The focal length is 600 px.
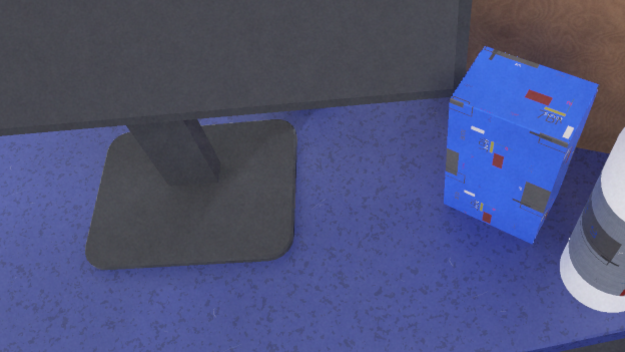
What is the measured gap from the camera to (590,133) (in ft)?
1.890

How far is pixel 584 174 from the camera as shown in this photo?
58.3 centimetres

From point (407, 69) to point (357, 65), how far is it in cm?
4.0

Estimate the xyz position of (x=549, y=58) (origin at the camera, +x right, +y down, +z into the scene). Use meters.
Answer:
(0.206, -0.102, 0.514)

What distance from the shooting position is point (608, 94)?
525 millimetres

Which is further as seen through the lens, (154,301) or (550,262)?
(154,301)

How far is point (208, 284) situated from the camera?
0.586 metres

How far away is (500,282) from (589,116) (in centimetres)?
17.8

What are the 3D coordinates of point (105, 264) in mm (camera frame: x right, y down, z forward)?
(-209, 89, 605)

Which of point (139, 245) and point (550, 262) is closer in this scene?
point (550, 262)

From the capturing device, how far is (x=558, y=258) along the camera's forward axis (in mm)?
543

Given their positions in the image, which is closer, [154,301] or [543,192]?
[543,192]

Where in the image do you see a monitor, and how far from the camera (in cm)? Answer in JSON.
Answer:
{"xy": [166, 59], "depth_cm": 46.2}

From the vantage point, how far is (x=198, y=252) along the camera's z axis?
23.44 inches

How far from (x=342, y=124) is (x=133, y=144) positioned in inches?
9.37

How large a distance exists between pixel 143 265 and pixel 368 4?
349 mm

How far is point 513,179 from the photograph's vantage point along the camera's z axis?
0.487 m

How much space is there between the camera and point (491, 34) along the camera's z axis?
20.24 inches

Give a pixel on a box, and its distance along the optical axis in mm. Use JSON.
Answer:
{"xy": [512, 139], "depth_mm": 447}
